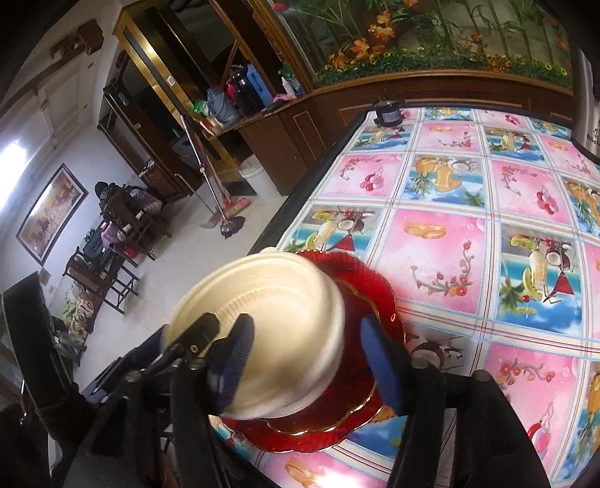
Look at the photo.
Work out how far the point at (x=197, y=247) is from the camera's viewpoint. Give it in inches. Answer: 82.6in
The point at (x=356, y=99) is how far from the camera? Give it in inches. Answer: 41.9in
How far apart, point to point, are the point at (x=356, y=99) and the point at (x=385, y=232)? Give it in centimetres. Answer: 118.4cm
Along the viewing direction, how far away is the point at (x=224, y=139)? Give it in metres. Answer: 1.769m
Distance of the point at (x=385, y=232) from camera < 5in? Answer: No
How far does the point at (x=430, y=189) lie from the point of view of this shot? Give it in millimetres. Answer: 287mm
